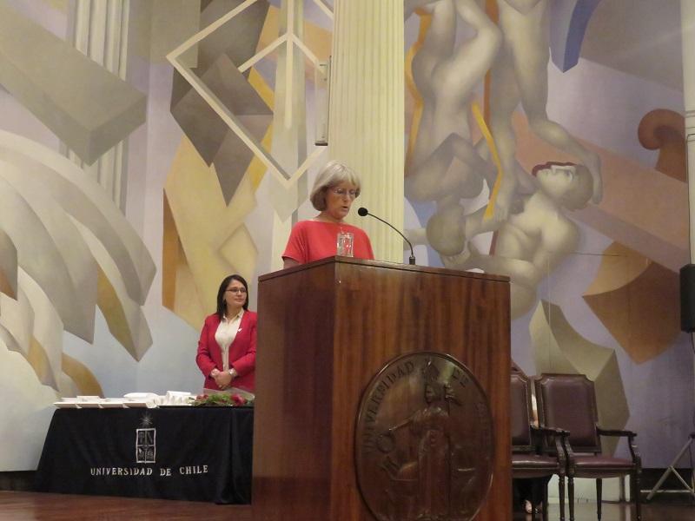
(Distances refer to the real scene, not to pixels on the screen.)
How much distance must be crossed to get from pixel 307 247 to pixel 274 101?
4.42 m

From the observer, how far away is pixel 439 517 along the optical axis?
2.72 meters

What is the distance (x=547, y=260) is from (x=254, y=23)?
3244mm

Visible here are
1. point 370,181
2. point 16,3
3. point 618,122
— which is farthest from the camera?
point 618,122

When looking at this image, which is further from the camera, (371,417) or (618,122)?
(618,122)

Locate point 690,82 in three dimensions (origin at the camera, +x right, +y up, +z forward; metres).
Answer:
(2.96, 1.54, 7.71)

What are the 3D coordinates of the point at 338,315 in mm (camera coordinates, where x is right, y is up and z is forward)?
(-27, -163, 2629)

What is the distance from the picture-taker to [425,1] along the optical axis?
7758 mm

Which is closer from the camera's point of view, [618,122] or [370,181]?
[370,181]

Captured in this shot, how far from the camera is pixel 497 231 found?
24.9ft

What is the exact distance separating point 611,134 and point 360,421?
591cm

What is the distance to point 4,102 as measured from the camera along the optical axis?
652cm

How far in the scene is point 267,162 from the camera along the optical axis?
24.7ft

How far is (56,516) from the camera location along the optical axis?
4.55 m

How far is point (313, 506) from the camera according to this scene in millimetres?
2631

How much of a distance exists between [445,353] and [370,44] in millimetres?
3132

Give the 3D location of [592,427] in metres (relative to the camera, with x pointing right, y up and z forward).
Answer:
(1.70, -1.16, 6.19)

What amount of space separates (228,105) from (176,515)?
398 centimetres

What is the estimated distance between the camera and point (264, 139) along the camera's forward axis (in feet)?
24.9

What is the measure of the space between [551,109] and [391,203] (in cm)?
305

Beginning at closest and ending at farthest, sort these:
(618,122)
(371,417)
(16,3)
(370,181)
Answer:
1. (371,417)
2. (370,181)
3. (16,3)
4. (618,122)

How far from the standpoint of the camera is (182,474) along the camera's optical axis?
5.49m
